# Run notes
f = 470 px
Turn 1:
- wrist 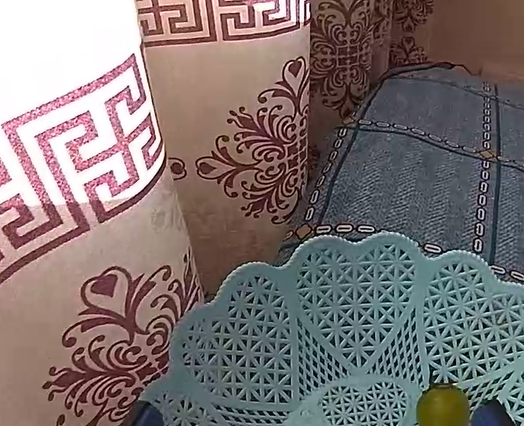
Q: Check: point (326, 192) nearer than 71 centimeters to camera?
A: Yes.
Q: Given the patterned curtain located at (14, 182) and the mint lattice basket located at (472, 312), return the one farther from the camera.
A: The mint lattice basket.
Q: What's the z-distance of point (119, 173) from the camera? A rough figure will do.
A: About 15 centimeters.
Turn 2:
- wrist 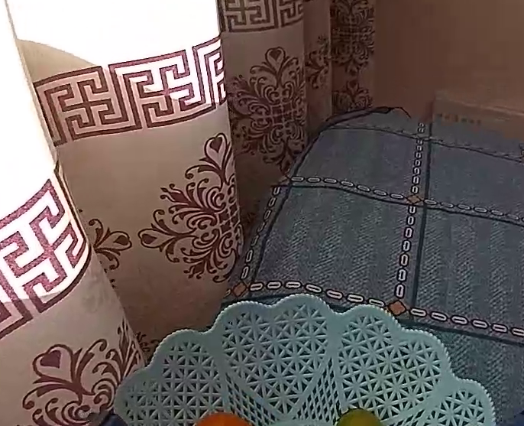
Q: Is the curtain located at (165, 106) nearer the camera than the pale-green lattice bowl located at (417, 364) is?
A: No.
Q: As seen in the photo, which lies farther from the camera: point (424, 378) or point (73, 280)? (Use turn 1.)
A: Point (424, 378).
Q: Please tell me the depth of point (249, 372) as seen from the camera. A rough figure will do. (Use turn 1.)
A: About 23 centimeters.
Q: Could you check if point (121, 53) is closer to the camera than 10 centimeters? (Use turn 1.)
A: No.
